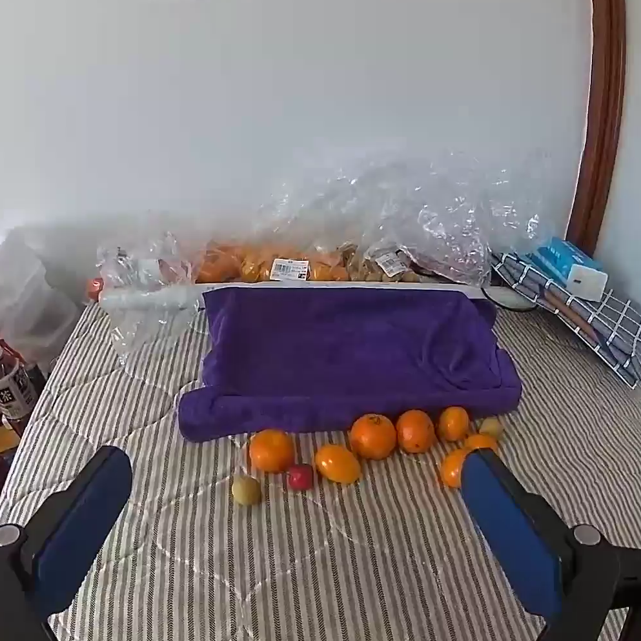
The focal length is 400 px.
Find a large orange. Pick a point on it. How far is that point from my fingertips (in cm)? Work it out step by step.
Where the fingertips would meet: at (296, 440), depth ≈ 13.1 cm
Large orange: at (373, 435), depth ≈ 34.3 cm
Forward = object depth − fingertip depth = 34.3 − 13.1 = 21.2 cm
Right of the fingertips ≈ 6.8 cm
Down from the fingertips ≈ 5.3 cm
Distance = √(forward² + right² + down²) = √(21.2² + 6.8² + 5.3²) = 22.9 cm
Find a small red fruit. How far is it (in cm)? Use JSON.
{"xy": [301, 476], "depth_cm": 32.4}
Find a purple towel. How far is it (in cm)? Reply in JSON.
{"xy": [297, 359], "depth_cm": 46.4}
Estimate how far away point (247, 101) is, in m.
0.540
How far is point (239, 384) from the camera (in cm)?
42.1
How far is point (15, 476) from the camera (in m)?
0.314
